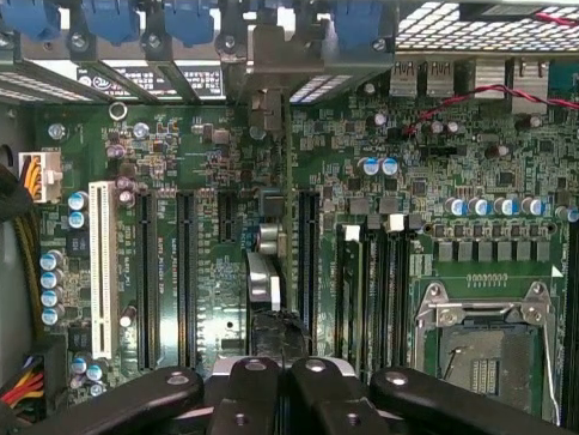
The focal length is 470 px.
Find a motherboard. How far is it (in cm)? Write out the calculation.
Location: (403, 227)
Edges: (42, 231), (578, 252)
Size in pixels = sqrt((578 - 42)**2 + (252 - 231)**2) = 536 px
Physical size ~ 27.6 cm
Depth = focal length * physical size / size in pixels = 470 * 27.6 / 536 = 24.2 cm
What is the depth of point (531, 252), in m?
0.244
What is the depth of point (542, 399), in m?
0.248
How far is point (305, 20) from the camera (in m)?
0.125
